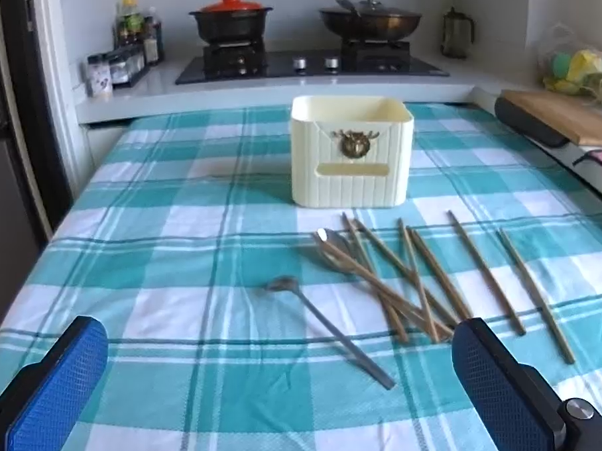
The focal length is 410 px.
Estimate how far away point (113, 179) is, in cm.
67.1
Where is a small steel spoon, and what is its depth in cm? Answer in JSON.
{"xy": [283, 284], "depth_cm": 42.6}
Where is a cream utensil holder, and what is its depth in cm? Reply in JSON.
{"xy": [349, 144], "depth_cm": 51.0}
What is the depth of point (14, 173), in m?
0.915
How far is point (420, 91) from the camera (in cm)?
96.4
